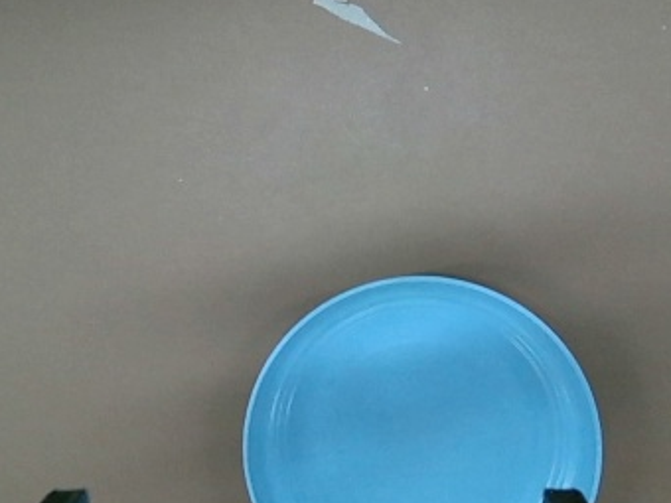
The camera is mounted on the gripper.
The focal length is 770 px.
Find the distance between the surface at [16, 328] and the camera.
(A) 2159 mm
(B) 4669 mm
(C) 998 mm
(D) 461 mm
(D)
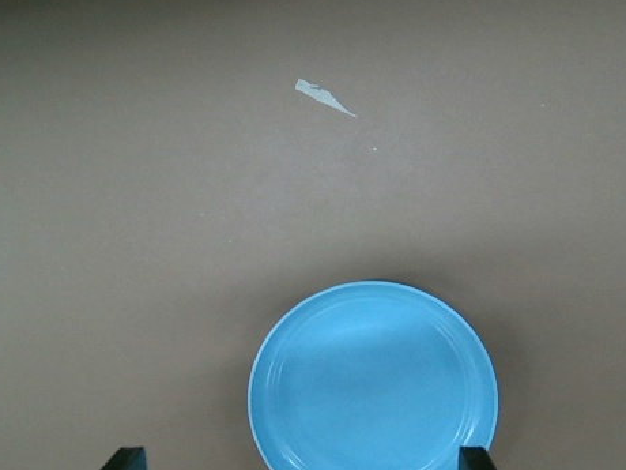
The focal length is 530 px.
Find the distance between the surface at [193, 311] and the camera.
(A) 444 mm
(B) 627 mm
(A)
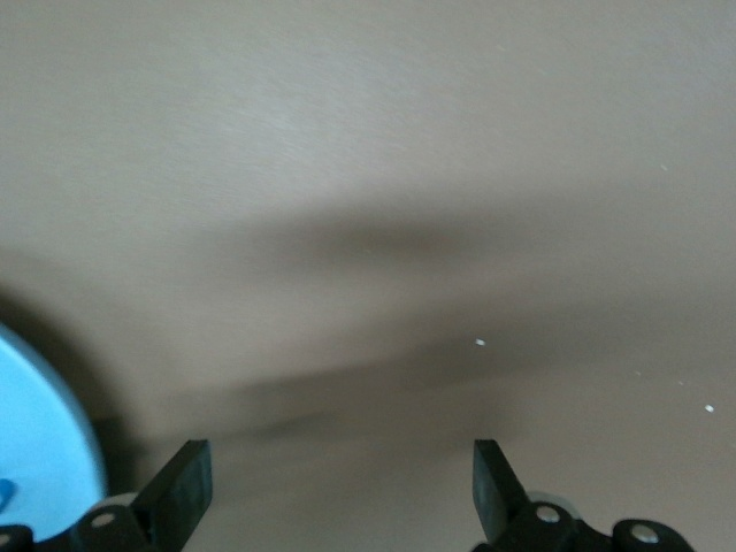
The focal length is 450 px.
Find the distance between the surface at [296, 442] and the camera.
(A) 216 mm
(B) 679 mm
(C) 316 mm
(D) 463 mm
(A)
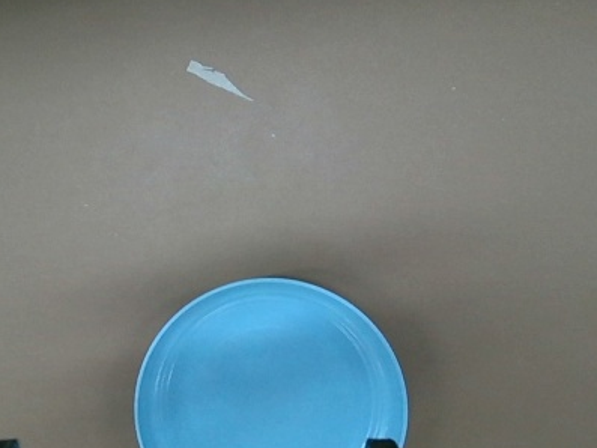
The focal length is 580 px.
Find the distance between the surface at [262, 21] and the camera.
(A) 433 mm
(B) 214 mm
(A)
